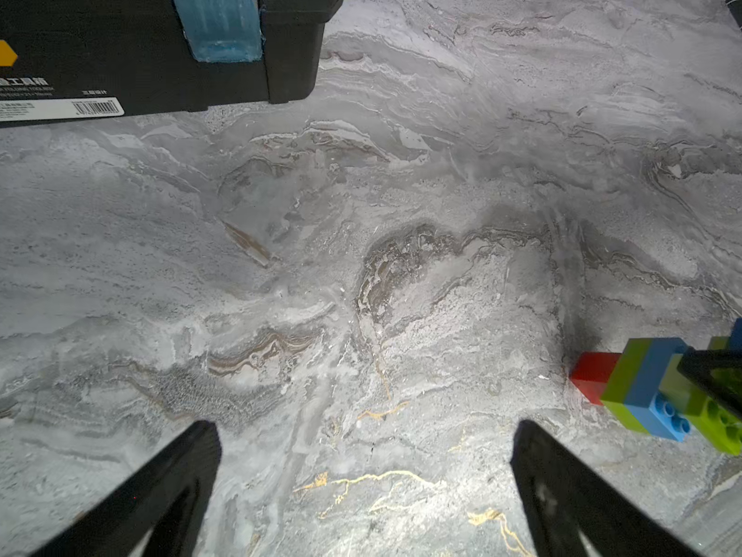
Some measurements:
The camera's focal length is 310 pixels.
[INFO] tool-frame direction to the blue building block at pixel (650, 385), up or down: down
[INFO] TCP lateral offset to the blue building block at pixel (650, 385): 8.1 inches to the right
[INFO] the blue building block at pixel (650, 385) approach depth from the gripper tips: 4.0 inches
